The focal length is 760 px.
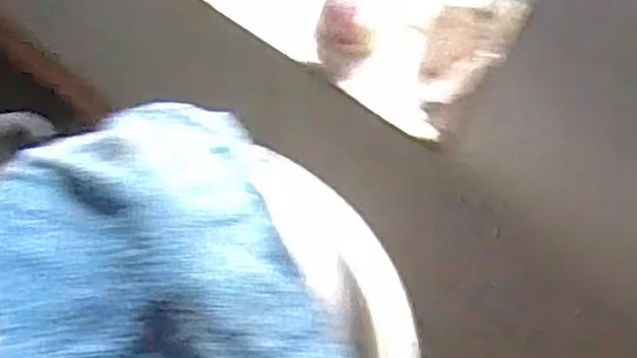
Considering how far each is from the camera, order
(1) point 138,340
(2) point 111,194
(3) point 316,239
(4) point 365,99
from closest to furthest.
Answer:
(1) point 138,340 < (2) point 111,194 < (3) point 316,239 < (4) point 365,99

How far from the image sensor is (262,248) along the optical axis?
447mm

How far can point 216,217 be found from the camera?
44.2cm

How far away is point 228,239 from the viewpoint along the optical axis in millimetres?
439

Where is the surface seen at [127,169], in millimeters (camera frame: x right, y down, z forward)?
(-118, -6, 460)

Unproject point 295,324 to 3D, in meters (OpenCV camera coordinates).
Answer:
(-0.014, 0.081, 0.433)

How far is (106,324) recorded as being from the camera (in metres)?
0.395

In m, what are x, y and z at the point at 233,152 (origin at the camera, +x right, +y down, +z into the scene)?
(-0.058, -0.018, 0.513)

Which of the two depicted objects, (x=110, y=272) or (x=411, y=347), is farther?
(x=411, y=347)

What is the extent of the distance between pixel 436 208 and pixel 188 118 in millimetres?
626

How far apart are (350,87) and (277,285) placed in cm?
30.8

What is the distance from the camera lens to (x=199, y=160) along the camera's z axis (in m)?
0.488

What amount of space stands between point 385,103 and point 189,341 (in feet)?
1.184

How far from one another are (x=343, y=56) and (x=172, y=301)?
0.360m

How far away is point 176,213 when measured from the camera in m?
0.432

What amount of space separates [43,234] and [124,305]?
73 millimetres

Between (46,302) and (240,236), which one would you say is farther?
(240,236)

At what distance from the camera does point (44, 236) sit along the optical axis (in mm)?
429

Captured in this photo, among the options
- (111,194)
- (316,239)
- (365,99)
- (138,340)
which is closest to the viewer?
(138,340)

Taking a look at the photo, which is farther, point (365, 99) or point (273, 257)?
point (365, 99)

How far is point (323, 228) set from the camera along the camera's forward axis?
52.0 centimetres

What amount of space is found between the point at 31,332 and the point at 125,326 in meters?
0.051

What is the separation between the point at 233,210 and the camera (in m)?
0.457
